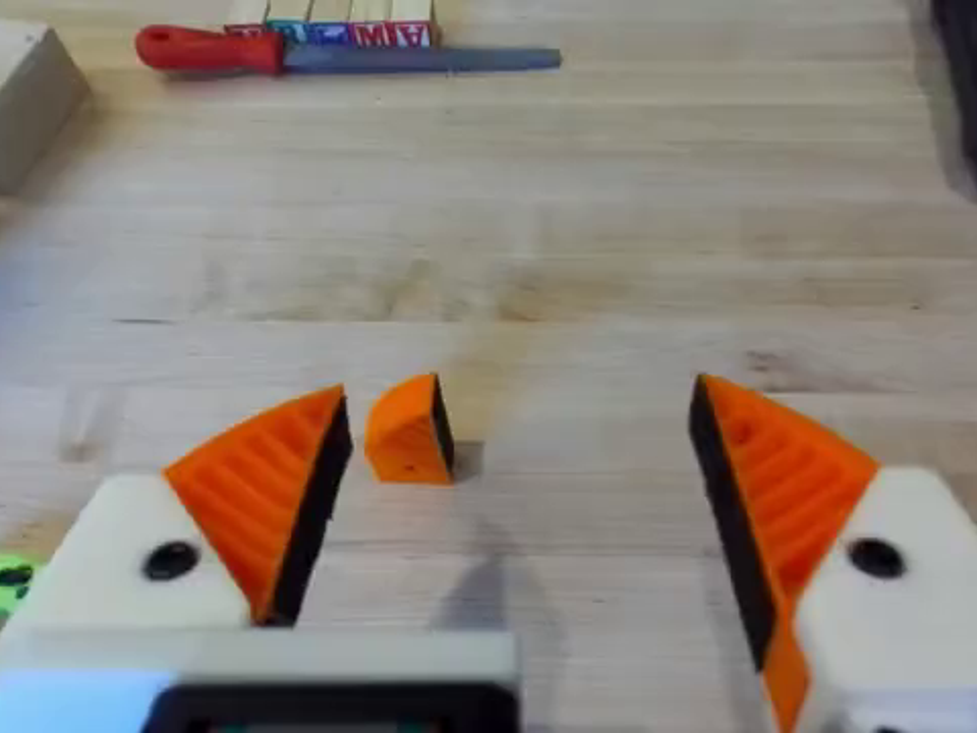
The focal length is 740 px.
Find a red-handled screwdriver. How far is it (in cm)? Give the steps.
Pixel: (176, 49)
Opposite edges: (137, 46), (525, 70)
Apparent size = sqrt((525 - 137)^2 + (70 - 46)^2) = 389 px
Physical size ≈ 28.1 cm
Distance from the camera = focal length * physical size / apparent size = 740 * 28.1 / 389 = 53.5 cm
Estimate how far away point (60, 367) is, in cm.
43.3
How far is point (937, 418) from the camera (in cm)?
39.9
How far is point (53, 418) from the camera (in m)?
0.417
